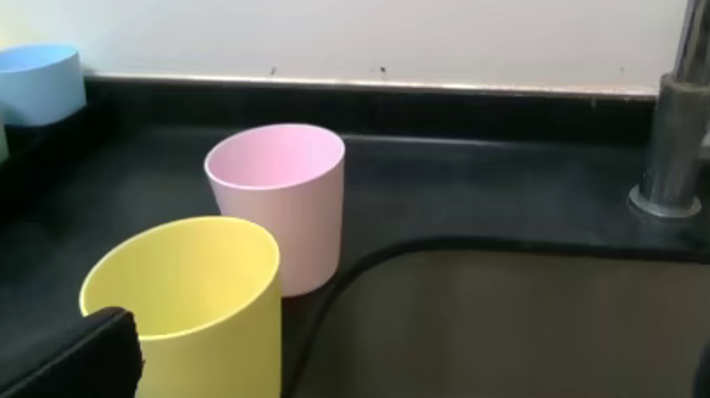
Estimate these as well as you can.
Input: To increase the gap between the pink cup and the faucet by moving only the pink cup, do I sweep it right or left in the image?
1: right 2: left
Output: 2
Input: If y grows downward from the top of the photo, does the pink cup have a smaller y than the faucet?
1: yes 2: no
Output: 2
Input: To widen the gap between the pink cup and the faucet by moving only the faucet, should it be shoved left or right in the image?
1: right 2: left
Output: 1
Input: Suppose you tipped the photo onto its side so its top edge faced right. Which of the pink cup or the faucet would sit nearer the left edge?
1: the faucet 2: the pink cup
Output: 2
